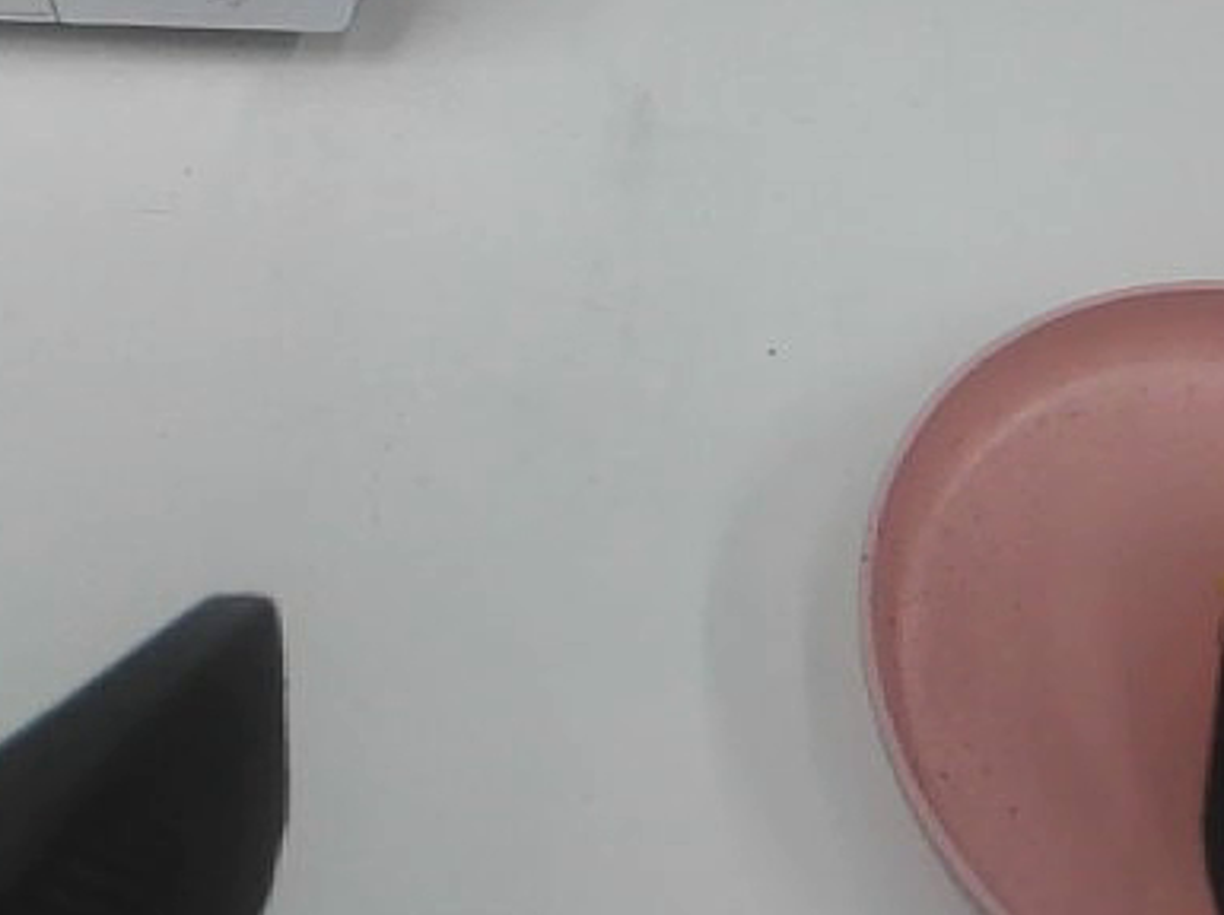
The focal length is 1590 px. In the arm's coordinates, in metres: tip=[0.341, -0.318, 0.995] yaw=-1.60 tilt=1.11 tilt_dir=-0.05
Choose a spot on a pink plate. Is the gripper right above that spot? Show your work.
Pink plate: pixel (1069, 557)
Going straight down, the gripper lands: below the image
Offset right in the image ≈ 0.092 m
Offset up in the image ≈ 0.169 m
Image right, in the arm's axes = (cos(yaw), sin(yaw)) = (cos(-1.60), sin(-1.60)) = (-0.029, -1.000)
Image up, in the arm's axes = (-sin(yaw), cos(yaw)) = (1.000, -0.029)
Move = offset right · image right + offset up · image up = 0.092 · (-0.029, -1.000) + 0.169 · (1.000, -0.029) = (0.166, -0.097) m
New position = tip + move = (0.341, -0.318) + (0.166, -0.097) = (0.507, -0.415) m
Length of the move = √(0.166² + (-0.097)²) = 0.192 m
Lined up (within 0.02 m)? 0.192 ≥ 0.02, so no
